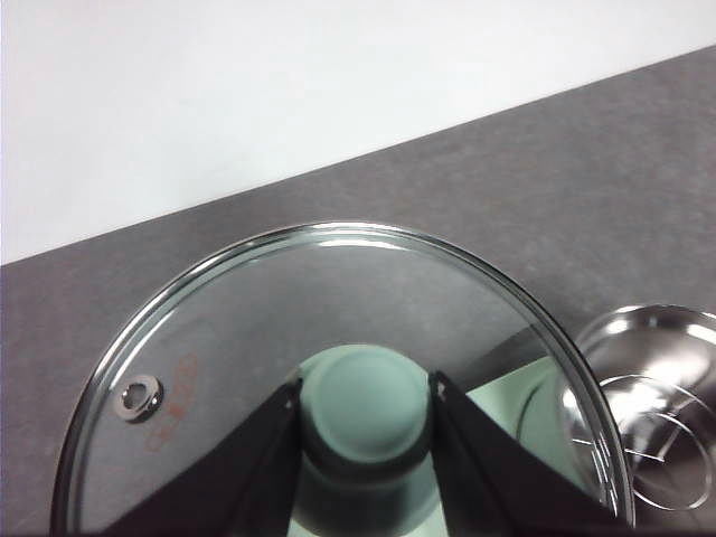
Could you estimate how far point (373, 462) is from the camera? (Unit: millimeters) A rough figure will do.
100 millimetres.
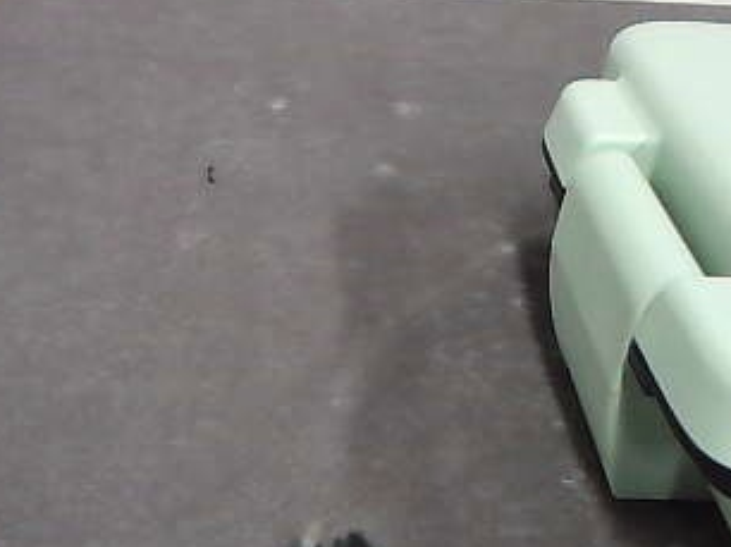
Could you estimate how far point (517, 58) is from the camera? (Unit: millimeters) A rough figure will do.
609 millimetres.
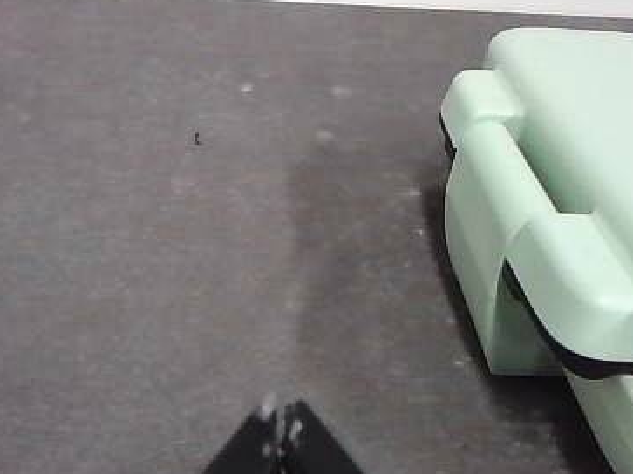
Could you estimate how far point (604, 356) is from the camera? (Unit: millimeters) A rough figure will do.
229 millimetres.
